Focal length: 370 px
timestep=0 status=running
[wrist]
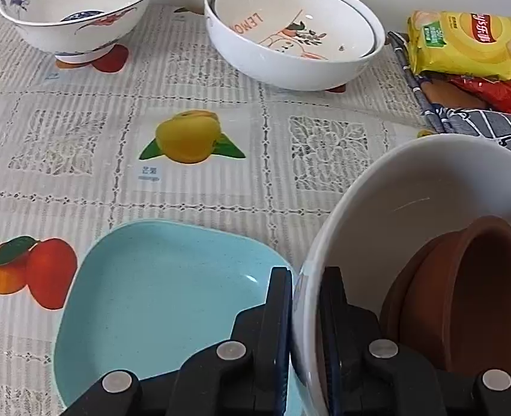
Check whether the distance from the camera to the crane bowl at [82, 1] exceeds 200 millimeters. yep
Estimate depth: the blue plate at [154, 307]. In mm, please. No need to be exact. 227 millimeters
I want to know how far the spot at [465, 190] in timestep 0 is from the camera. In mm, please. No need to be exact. 121 millimeters
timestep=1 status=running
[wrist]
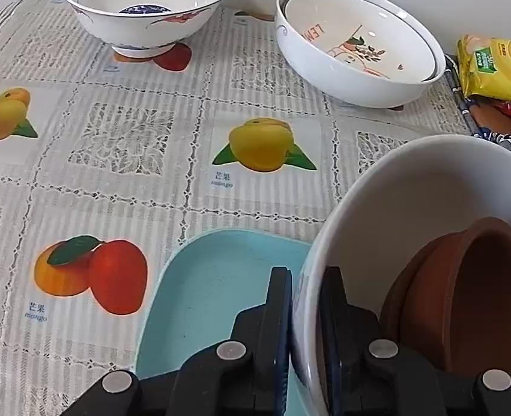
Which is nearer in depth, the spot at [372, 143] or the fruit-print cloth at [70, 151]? the fruit-print cloth at [70, 151]
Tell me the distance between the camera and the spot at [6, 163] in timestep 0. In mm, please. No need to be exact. 264 millimeters
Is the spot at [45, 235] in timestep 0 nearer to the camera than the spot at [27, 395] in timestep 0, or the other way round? the spot at [27, 395] in timestep 0
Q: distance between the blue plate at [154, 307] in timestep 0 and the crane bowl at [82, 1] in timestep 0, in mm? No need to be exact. 356 millimeters
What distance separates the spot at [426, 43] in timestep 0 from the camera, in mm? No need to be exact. 381 millimeters
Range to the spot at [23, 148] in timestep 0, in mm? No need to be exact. 274 millimeters
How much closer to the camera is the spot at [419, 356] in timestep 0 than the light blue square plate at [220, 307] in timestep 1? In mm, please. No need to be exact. 158 millimeters
